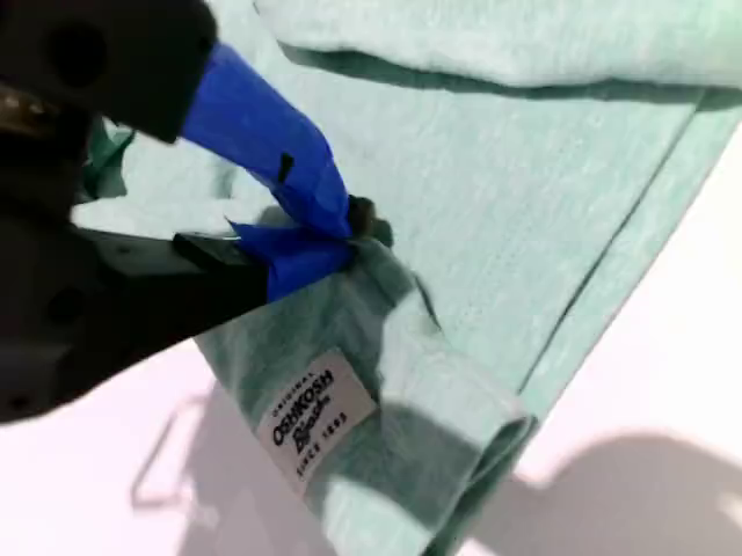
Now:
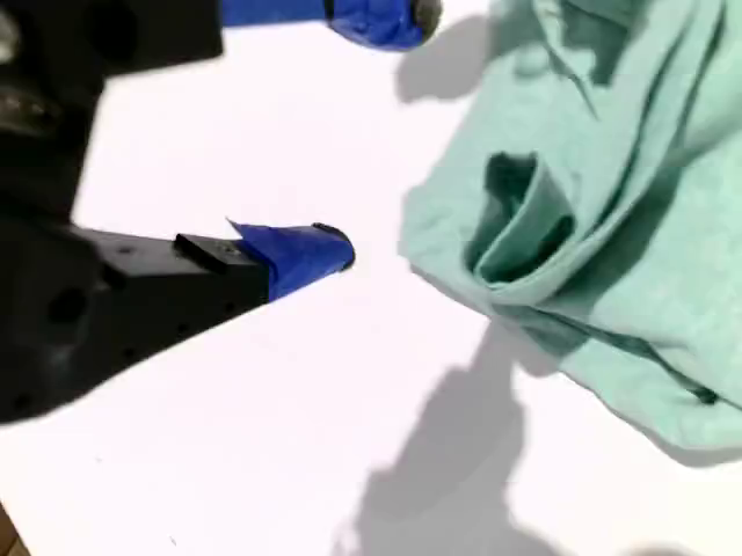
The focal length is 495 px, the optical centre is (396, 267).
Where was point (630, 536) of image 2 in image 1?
out of view
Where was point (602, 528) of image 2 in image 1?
out of view
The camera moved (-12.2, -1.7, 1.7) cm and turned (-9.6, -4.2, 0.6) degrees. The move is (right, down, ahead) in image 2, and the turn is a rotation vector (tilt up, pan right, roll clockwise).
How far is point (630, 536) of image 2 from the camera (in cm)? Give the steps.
In image 1: out of view, so can't triangulate
Depth by eye ≈ 15.0 cm
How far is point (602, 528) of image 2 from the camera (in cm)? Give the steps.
In image 1: out of view, so can't triangulate
Depth by eye ≈ 15.4 cm
